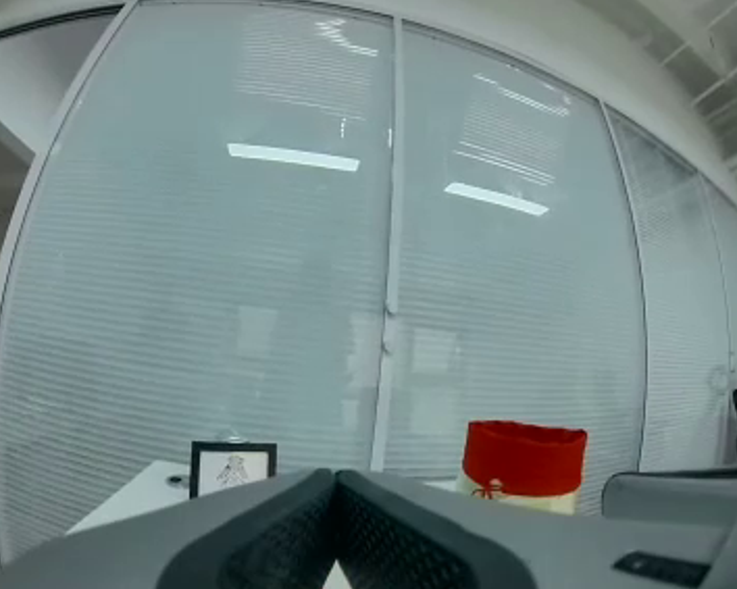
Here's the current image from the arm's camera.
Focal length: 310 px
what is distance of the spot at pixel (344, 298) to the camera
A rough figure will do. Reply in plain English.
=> The range from the camera to the spot at pixel (344, 298) is 0.75m.
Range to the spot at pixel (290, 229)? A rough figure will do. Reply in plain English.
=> The range from the camera to the spot at pixel (290, 229) is 0.76m.
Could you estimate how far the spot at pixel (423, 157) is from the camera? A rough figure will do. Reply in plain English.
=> Measured from the camera, the spot at pixel (423, 157) is 0.90m away.
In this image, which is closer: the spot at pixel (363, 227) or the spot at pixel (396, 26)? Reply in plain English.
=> Of the spot at pixel (396, 26) and the spot at pixel (363, 227), the one nearer the lens is the spot at pixel (363, 227).
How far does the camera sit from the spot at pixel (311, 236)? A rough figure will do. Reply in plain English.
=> From where the picture was taken, the spot at pixel (311, 236) is about 0.77m away.
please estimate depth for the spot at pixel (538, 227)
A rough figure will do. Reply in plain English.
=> The estimated depth of the spot at pixel (538, 227) from the camera is 0.96m.
